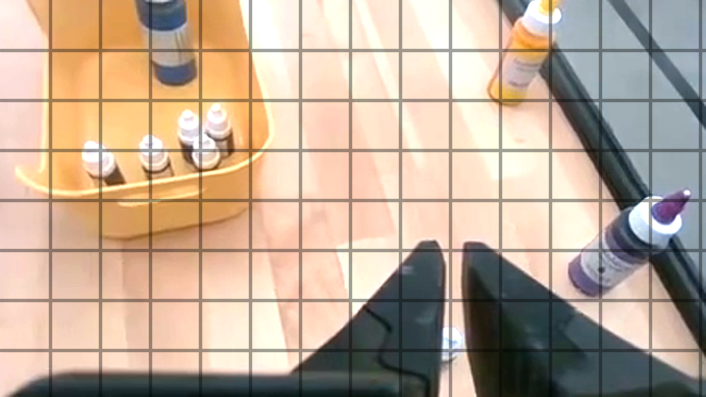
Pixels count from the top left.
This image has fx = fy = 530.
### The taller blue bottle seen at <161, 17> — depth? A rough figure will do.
0.39 m or so.

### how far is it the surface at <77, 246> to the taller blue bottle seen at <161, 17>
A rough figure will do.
0.17 m

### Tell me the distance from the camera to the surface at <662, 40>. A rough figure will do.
Approximately 1.89 m.

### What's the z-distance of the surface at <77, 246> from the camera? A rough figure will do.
Looks like 0.37 m.

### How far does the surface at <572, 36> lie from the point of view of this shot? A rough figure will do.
Close to 1.83 m.

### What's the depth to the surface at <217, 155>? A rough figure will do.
Roughly 0.38 m.

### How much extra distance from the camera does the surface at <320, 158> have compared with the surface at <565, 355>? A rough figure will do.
Roughly 0.37 m farther from the camera.

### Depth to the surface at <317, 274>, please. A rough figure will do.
That's 0.37 m.

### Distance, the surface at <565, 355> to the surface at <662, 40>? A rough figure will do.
About 2.23 m apart.

